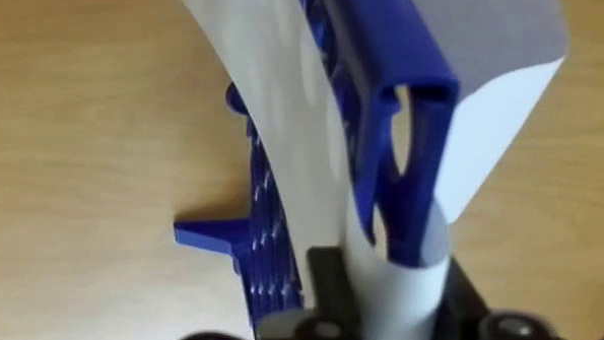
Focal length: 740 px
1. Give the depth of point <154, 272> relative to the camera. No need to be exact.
51 centimetres
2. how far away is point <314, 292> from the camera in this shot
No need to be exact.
15 centimetres
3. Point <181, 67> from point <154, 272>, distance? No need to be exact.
17 centimetres
